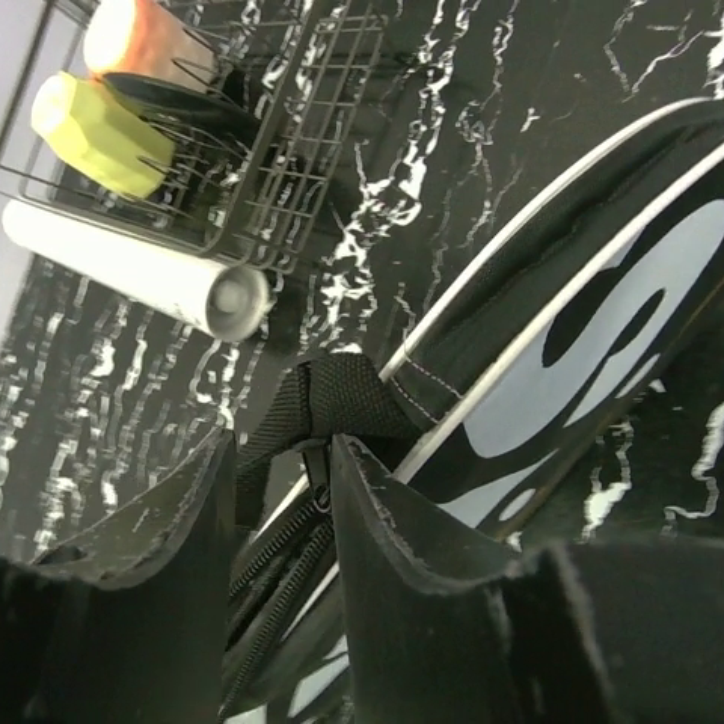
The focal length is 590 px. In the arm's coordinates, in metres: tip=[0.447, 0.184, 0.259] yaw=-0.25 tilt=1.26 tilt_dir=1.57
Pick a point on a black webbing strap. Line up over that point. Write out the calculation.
Black webbing strap: pixel (331, 395)
Where the gripper would land: (293, 448)
Error right in the image: about 0.011 m
Error up in the image: about 0.012 m
Image right, in the arm's axes = (cos(yaw), sin(yaw)) = (cos(-0.25), sin(-0.25)) = (0.969, -0.247)
Image up, in the arm's axes = (-sin(yaw), cos(yaw)) = (0.247, 0.969)
Move = error right * image right + error up * image up = 0.011 * (0.969, -0.247) + 0.012 * (0.247, 0.969) = (0.014, 0.009) m
Target = tip + move = (0.447, 0.184) + (0.014, 0.009) = (0.461, 0.193) m
Length of the move = sqrt(0.014^2 + 0.009^2) = 0.017 m
Lined up before the move (within 0.02 m)? 0.017 < 0.02, so yes
